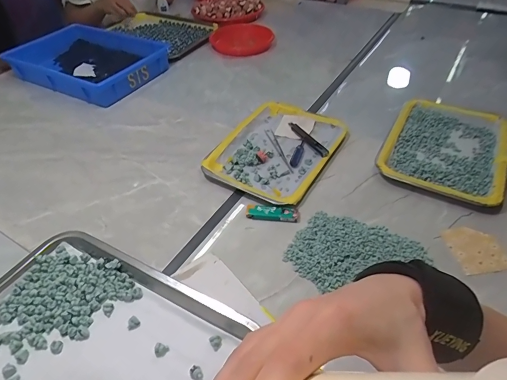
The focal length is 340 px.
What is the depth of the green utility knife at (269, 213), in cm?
52.2
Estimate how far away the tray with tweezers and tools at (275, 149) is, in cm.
62.7
